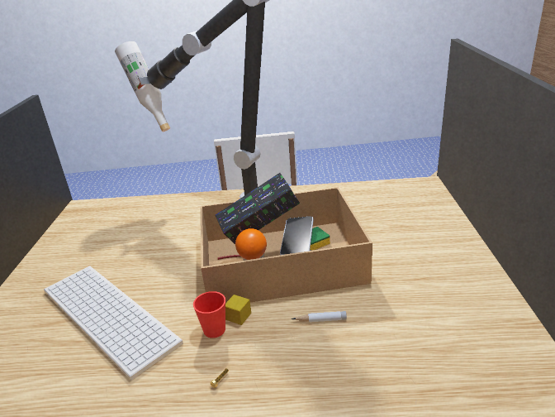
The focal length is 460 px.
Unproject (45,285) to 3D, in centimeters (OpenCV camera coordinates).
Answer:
(-62.4, 20.5, 122.8)

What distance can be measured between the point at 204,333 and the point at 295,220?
431mm

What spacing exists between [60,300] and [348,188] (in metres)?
0.949

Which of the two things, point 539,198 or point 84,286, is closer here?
point 539,198

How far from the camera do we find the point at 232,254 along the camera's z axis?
4.215 ft

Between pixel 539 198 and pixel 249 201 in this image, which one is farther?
pixel 249 201

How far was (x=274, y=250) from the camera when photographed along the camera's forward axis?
1288 mm

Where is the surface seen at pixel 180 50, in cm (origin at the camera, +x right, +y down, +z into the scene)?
(-29.0, -46.9, 137.2)

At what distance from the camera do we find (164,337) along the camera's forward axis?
1003mm

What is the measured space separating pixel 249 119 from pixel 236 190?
13.48 inches

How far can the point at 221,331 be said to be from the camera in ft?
3.325

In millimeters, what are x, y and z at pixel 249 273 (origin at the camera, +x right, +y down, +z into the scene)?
(-66, 150, 1066)

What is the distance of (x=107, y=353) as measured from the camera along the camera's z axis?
0.977m

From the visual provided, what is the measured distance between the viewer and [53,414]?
86.7 cm

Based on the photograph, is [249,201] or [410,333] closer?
[410,333]

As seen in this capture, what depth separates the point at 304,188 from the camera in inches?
63.47

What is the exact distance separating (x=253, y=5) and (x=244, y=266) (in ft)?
2.167

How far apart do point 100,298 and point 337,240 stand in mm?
646

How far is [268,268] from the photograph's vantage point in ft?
3.503

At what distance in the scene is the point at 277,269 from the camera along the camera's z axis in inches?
42.23

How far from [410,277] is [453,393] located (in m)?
0.341
